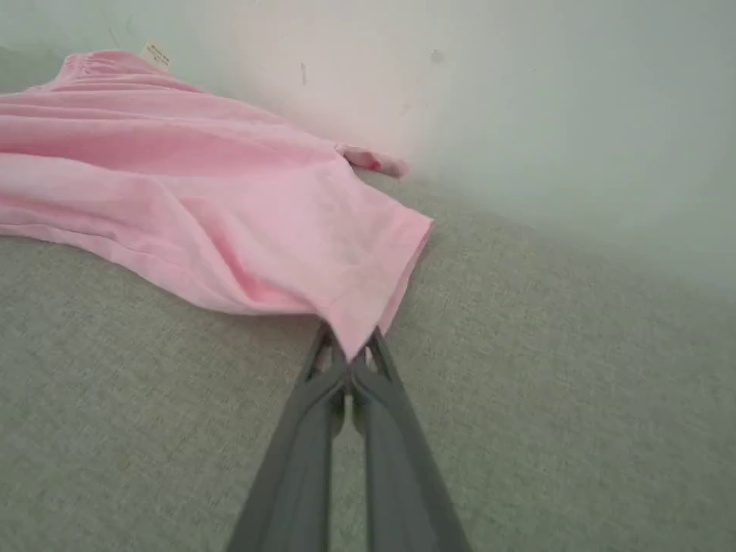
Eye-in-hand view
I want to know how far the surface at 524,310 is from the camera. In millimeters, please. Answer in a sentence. The image puts the surface at 524,310 at a depth of 221 millimetres.
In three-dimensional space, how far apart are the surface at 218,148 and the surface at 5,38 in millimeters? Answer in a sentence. The 3D distance between the surface at 218,148 and the surface at 5,38 comes to 534 millimetres.
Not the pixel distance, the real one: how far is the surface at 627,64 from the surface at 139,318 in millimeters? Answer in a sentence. Measured in 3D, the distance from the surface at 627,64 to the surface at 139,318 is 338 millimetres.
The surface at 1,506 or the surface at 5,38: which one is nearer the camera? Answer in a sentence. Of the two, the surface at 1,506 and the surface at 5,38, the one nearest the camera is the surface at 1,506.
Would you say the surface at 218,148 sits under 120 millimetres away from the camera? No.
